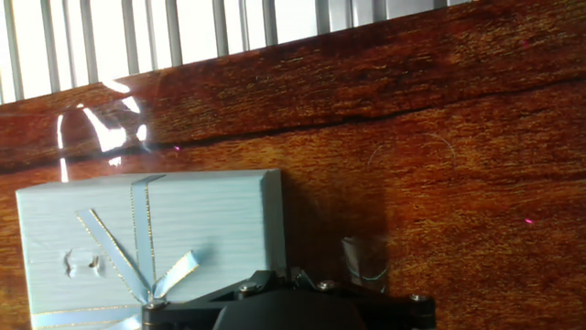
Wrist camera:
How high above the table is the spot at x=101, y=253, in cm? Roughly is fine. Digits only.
9
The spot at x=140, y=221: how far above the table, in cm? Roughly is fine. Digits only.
9
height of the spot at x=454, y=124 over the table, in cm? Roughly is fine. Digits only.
0
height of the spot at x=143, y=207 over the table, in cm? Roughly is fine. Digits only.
9
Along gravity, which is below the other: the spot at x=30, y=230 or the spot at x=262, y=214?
spot at x=262, y=214
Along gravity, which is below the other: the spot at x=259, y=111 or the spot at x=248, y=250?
spot at x=259, y=111
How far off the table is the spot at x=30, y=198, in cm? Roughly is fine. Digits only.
10
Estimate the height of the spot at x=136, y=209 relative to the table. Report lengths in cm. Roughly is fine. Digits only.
9
